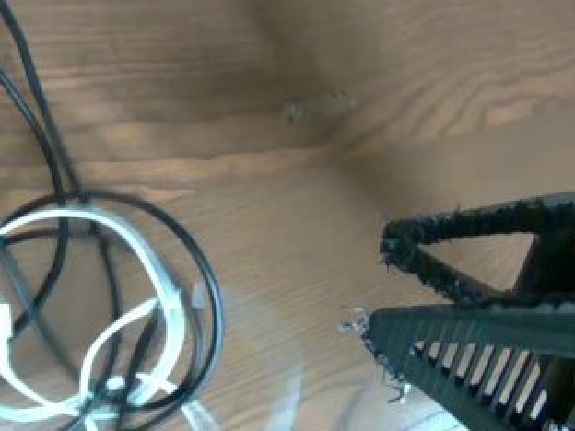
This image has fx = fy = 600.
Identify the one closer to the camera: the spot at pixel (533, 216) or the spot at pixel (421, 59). spot at pixel (533, 216)
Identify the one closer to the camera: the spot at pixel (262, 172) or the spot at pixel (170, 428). spot at pixel (170, 428)
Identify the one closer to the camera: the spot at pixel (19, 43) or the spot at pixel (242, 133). spot at pixel (19, 43)
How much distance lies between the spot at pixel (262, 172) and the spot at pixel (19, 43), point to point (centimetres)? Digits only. 18
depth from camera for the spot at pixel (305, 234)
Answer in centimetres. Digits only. 46
